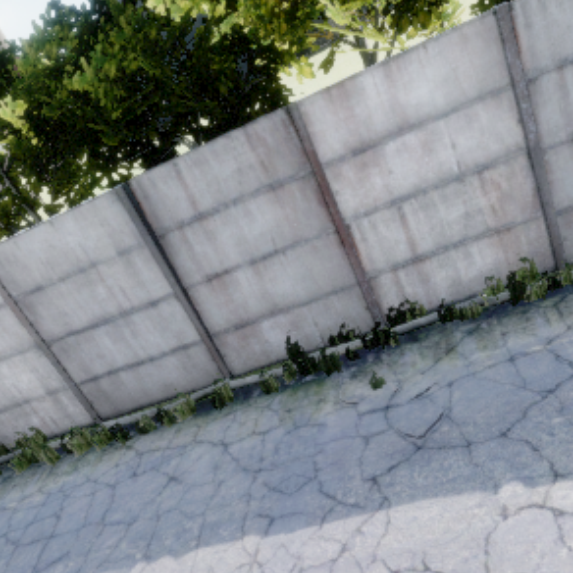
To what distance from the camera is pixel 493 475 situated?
6494 millimetres

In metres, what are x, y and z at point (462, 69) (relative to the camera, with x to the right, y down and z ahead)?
(2.34, -2.78, 8.94)

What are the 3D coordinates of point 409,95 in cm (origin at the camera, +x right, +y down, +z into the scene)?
(168, -251, 914)

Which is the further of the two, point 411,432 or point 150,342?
point 150,342

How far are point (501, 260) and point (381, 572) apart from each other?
557cm

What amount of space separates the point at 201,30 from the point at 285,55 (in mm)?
1702

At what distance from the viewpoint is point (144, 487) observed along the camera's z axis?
9292 millimetres

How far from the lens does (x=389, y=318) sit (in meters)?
10.2

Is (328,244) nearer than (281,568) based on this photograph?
No

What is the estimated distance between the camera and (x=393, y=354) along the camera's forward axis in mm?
9661

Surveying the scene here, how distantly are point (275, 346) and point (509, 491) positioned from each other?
5.44 m

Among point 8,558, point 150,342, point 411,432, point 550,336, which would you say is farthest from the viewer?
point 150,342

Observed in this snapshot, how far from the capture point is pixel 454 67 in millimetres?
8948

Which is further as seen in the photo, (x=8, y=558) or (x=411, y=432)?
(x=8, y=558)

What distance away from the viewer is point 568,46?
8584 mm

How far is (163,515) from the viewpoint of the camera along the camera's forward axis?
27.7 feet

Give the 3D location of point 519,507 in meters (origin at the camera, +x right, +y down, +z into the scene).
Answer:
(2.33, 2.22, 5.96)

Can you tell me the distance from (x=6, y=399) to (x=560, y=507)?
10.3 metres

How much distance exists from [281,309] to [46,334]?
14.2ft

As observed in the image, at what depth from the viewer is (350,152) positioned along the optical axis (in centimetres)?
953

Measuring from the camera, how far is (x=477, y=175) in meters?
9.41

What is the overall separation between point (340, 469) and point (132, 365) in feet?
17.0

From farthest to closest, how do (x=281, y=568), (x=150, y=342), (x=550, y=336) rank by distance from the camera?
(x=150, y=342) > (x=550, y=336) > (x=281, y=568)
